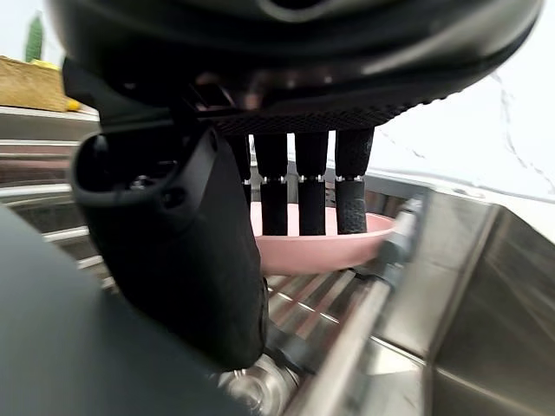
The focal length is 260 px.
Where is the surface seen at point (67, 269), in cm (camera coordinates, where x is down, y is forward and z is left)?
(1.1, 5.0, 4.1)

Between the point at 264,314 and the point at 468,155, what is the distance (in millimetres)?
419

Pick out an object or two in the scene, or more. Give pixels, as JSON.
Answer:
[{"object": "cup", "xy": [247, 389]}]

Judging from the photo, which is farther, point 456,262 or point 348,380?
point 456,262

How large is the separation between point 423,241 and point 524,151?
0.21 meters

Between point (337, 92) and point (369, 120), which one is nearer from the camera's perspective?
point (337, 92)

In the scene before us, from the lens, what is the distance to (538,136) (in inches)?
13.28

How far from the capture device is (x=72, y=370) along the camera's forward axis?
0.04 m

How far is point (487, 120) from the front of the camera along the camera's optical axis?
361mm

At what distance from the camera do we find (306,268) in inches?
3.82

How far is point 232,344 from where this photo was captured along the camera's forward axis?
71 mm

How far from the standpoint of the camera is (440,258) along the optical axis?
0.28m

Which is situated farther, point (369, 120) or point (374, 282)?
point (374, 282)

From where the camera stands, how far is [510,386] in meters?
0.18

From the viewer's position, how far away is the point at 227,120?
0.07m

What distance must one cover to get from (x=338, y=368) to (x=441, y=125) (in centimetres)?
40.5

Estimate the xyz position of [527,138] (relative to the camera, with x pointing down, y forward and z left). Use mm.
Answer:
(-99, 343, -326)

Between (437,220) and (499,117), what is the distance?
206mm
